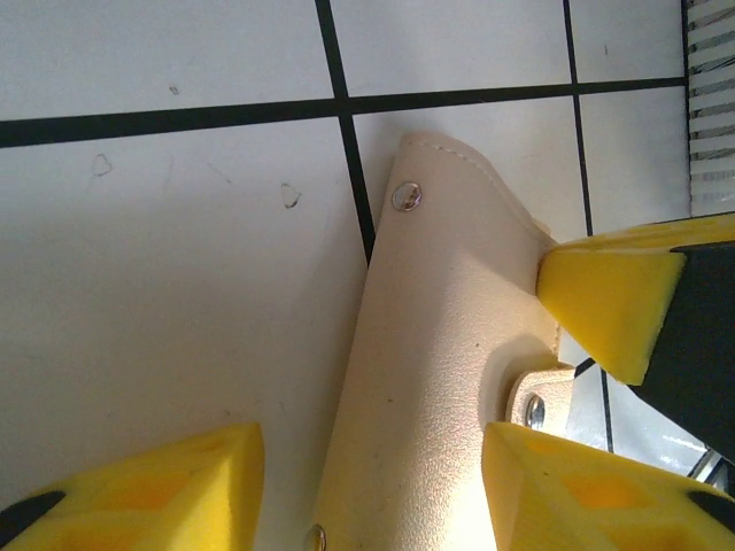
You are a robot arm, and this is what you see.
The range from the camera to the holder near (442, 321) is 9.9 cm.
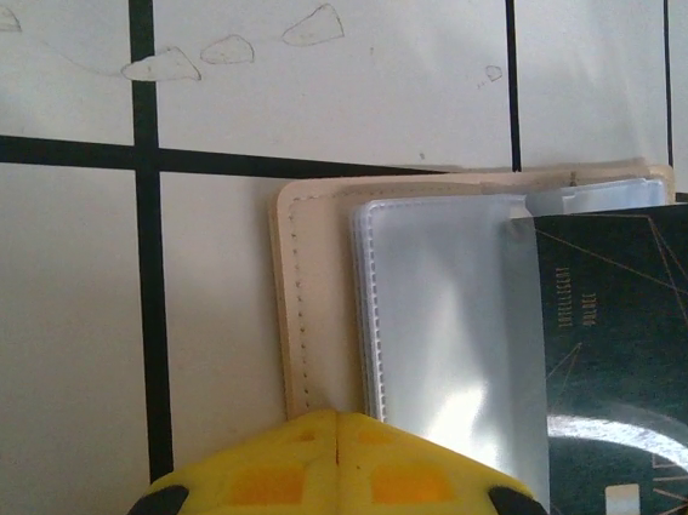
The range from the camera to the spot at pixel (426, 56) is 11.6 cm.
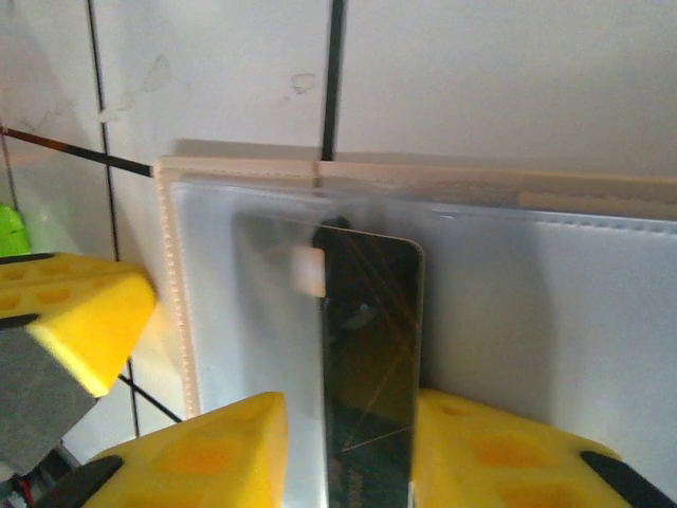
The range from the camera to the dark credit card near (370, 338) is 8.6 cm.
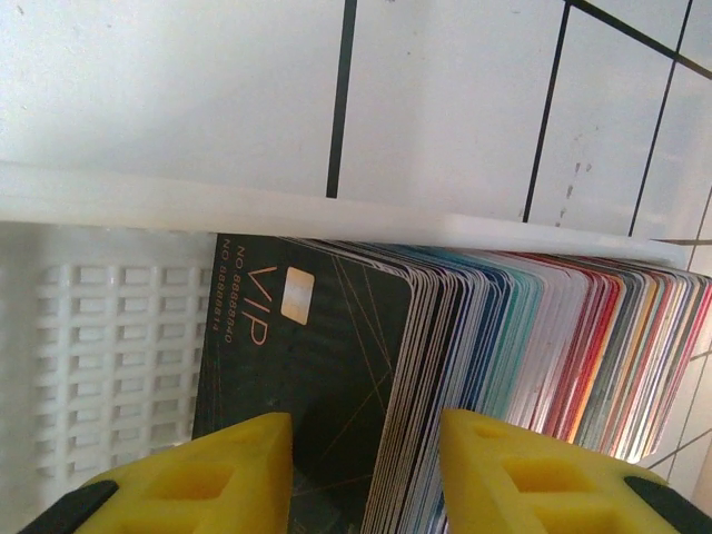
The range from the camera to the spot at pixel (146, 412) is 12.1 cm.
